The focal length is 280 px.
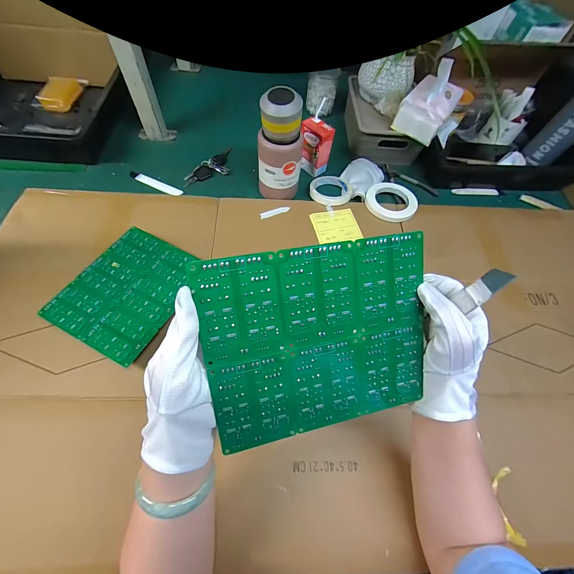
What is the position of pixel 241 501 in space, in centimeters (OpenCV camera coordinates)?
(-5.8, 27.3, 35.4)

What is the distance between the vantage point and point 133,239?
509 mm

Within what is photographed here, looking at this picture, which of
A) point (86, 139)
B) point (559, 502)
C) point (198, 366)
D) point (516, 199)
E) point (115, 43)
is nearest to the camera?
point (198, 366)

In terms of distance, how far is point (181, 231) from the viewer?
0.566m

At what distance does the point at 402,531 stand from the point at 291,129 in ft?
2.047

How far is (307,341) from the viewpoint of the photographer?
0.814 ft

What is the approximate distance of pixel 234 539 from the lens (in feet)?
1.091

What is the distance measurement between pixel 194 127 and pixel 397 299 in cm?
74.1

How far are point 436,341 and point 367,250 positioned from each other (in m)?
0.107

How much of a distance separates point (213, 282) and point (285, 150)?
1.324 feet

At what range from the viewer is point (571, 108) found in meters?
0.597

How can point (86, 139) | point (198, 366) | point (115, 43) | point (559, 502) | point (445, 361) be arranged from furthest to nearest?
point (86, 139) → point (115, 43) → point (559, 502) → point (445, 361) → point (198, 366)

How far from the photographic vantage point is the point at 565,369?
463mm

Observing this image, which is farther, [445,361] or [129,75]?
[129,75]

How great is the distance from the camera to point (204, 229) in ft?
1.867

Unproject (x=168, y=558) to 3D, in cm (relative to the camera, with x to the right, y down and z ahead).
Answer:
(-10.9, 24.8, 25.4)

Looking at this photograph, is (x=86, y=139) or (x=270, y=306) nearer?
(x=270, y=306)

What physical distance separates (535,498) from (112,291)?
0.738m

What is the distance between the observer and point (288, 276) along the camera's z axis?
0.233 m

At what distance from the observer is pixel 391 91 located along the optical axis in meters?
0.639

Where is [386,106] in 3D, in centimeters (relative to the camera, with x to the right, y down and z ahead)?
(22.9, -41.7, 64.1)

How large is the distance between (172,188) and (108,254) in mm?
211

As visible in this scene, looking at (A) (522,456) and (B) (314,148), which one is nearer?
(A) (522,456)
